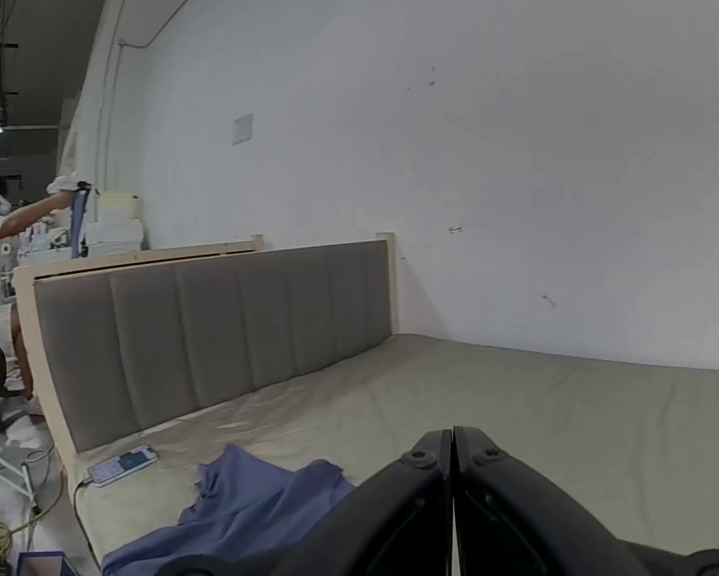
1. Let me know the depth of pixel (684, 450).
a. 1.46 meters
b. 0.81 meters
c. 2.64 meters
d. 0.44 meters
d.
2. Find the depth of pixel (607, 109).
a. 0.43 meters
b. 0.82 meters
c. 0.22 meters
b.
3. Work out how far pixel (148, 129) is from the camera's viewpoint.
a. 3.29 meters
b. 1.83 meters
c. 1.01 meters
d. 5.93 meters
a.
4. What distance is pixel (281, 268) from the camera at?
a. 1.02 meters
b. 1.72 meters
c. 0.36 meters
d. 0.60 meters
a.
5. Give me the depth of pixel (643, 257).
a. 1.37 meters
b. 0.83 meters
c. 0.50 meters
b.
